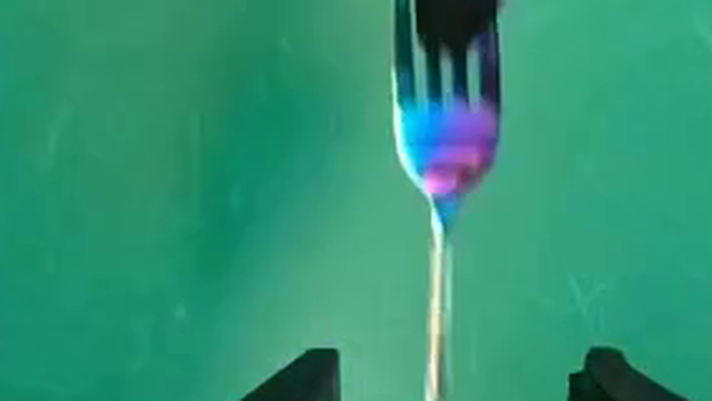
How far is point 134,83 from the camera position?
316mm

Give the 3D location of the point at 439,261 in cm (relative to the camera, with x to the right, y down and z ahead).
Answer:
(3.4, 2.5, 33.1)

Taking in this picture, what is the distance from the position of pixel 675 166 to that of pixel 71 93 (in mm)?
263

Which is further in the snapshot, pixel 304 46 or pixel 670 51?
pixel 670 51

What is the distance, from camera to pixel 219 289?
30.7cm

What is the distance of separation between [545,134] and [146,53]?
17.1 cm

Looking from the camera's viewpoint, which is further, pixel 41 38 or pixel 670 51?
pixel 670 51

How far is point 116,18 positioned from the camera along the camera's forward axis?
0.321 m

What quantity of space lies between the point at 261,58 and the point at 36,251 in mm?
114

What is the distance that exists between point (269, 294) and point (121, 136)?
0.081 metres

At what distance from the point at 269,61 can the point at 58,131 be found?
0.281 feet

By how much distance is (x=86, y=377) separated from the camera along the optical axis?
287 mm

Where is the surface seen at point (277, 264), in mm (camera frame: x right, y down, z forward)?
(-30, 25, 315)

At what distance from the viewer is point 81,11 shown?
0.318 m

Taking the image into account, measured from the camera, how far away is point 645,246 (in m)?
0.361

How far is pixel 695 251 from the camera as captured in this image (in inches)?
14.49

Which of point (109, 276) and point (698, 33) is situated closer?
point (109, 276)

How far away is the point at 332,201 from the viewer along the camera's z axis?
0.327 metres

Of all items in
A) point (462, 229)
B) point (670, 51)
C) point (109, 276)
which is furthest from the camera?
point (670, 51)

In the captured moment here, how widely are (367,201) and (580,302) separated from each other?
10.2 cm

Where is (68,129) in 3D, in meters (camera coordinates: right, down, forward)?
(-0.105, -0.026, 0.306)

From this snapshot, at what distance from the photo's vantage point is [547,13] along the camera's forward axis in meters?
0.377

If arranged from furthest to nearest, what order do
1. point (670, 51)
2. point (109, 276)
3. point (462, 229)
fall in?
point (670, 51) > point (462, 229) > point (109, 276)
